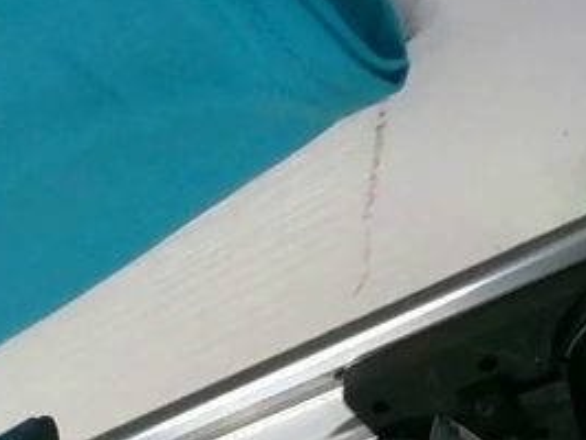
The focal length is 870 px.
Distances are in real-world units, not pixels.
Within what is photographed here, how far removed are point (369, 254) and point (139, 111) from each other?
0.265 ft

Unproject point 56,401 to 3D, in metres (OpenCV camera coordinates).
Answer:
(-0.088, 0.067, 0.314)

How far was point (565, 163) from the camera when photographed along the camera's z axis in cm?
24.3

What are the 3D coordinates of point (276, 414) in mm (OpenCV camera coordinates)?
(-6, 71, 311)

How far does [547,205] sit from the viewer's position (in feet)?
0.825

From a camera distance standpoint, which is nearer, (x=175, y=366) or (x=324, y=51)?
(x=324, y=51)

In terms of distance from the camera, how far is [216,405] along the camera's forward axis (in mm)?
309

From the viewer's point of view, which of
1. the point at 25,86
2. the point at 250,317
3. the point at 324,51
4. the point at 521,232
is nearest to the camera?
the point at 324,51

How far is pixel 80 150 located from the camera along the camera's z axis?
243mm

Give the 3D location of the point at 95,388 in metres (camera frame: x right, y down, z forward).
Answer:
(-0.072, 0.061, 0.309)

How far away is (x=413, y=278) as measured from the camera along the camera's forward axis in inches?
10.66

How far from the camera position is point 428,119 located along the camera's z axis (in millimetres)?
237

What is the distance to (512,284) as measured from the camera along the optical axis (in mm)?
265

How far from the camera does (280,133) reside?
231mm

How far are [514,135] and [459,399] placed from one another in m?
0.096

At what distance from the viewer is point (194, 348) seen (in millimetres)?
294

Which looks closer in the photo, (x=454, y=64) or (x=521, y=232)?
(x=454, y=64)

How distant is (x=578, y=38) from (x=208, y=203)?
0.107m

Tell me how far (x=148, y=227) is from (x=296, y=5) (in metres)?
0.082

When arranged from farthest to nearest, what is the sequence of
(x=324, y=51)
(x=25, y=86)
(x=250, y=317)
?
1. (x=250, y=317)
2. (x=25, y=86)
3. (x=324, y=51)

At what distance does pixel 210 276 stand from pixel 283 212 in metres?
0.034

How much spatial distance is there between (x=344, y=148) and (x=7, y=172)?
9.5 cm

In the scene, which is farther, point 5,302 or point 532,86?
point 5,302
